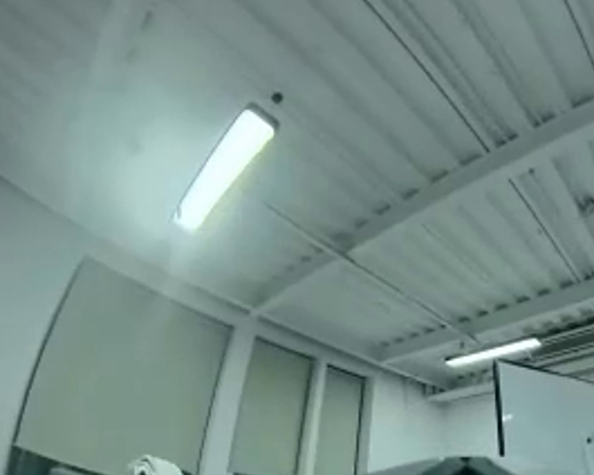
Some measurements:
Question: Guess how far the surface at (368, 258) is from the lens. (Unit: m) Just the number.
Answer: 2.663

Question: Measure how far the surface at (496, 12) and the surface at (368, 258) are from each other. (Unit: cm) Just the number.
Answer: 191.7

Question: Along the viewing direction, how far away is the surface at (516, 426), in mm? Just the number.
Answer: 970

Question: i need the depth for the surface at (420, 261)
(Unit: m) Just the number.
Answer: 2.524

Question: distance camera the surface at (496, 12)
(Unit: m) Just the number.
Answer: 1.141

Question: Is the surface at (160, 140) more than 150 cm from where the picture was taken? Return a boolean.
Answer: true

